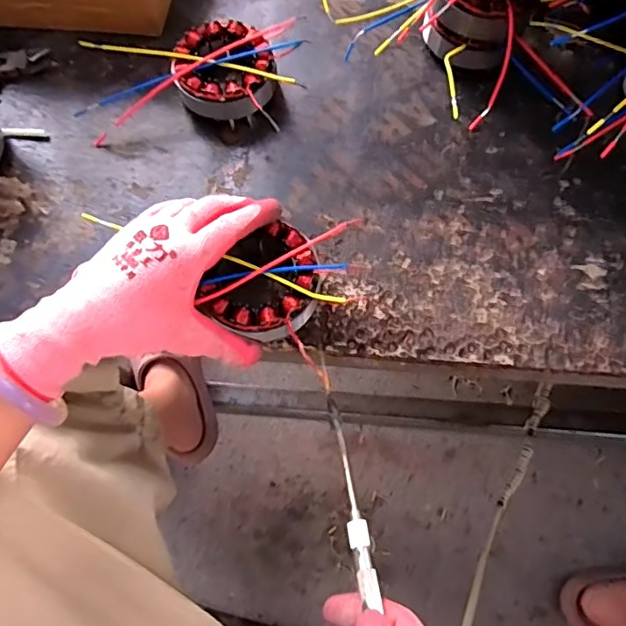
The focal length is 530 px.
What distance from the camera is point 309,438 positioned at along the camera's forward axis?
2.963 ft

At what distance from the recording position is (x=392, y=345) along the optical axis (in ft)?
1.255

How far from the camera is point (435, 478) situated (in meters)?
0.876

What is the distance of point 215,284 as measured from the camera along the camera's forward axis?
36.3 cm

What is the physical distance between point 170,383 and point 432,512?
0.462m

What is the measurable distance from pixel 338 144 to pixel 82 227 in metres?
0.219

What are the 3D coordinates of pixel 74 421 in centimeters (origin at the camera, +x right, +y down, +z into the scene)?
(-19.4, 8.7, 44.2)

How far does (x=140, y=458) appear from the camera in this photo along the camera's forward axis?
525 millimetres

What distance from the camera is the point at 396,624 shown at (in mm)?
306

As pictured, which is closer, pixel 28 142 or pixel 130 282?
pixel 130 282

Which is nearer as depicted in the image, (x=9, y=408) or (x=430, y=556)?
(x=9, y=408)

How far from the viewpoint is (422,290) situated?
1.295ft

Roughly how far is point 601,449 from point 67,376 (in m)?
0.834

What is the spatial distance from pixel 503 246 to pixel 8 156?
41.6 cm

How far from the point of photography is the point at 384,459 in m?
0.889

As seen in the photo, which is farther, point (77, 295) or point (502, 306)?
point (502, 306)

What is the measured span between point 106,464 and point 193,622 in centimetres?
13.3

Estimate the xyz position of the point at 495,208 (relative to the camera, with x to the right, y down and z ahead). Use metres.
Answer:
(0.146, -0.084, 0.416)

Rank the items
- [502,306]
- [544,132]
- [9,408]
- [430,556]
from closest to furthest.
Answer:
1. [9,408]
2. [502,306]
3. [544,132]
4. [430,556]

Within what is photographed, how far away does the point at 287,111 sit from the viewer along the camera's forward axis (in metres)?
0.448

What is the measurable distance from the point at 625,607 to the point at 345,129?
735mm

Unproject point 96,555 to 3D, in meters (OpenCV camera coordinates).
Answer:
(-0.145, 0.162, 0.373)

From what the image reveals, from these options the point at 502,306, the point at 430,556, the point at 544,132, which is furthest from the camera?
the point at 430,556
